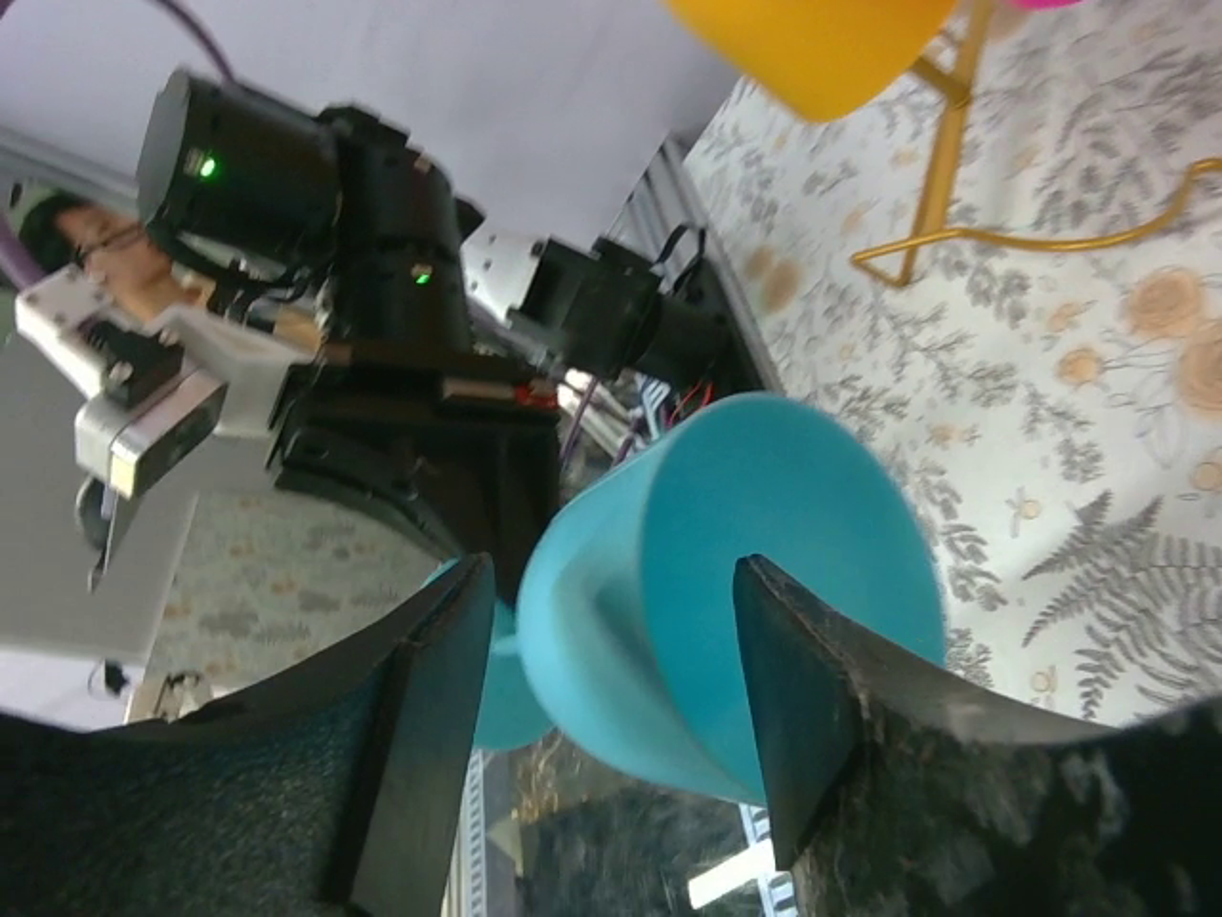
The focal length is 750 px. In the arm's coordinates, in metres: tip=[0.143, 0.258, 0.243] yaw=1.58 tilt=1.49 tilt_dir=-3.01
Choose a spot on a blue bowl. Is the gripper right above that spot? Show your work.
Blue bowl: pixel (600, 593)
Spot straight below the gripper: (1181, 716)
Error right in the picture ≈ -0.012 m
Error up in the picture ≈ -0.002 m
Picture right, in the arm's axes = (cos(yaw), sin(yaw)) = (cos(1.58), sin(1.58)) = (-0.009, 1.000)
Picture up, in the arm's axes = (-sin(yaw), cos(yaw)) = (-1.000, -0.009)
Move = error right × picture right + error up × picture up = -0.012 × (-0.009, 1.000) + (-0.002) × (-1.000, -0.009) = (0.002, -0.012) m
Target = tip + move = (0.143, 0.258) + (0.002, -0.012) = (0.145, 0.246) m
Distance to move = √(0.002² + (-0.012)²) = 0.012 m
Lined up (within 0.02 m)? 0.012 < 0.02, so yes
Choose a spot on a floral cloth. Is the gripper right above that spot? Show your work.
Floral cloth: pixel (1037, 392)
Spot straight below the gripper: (1181, 716)
Error right in the picture ≈ -0.007 m
Error up in the picture ≈ 0.145 m
Picture right, in the arm's axes = (cos(yaw), sin(yaw)) = (cos(1.58), sin(1.58)) = (-0.009, 1.000)
Picture up, in the arm's axes = (-sin(yaw), cos(yaw)) = (-1.000, -0.009)
Move = error right × picture right + error up × picture up = -0.007 × (-0.009, 1.000) + 0.145 × (-1.000, -0.009) = (-0.145, -0.008) m
Target = tip + move = (0.143, 0.258) + (-0.145, -0.008) = (-0.002, 0.250) m
Distance to move = √((-0.145)² + (-0.008)²) = 0.145 m
Lined up (within 0.02 m)? 0.145 ≥ 0.02, so no
